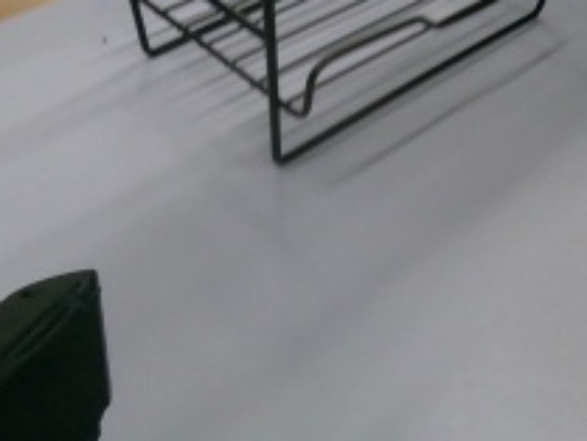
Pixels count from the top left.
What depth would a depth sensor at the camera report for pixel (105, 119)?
29.3cm
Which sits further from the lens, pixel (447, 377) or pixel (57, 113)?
pixel (57, 113)
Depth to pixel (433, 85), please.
31.2cm
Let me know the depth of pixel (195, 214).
25.4cm
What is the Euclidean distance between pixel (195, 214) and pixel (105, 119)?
7.7cm
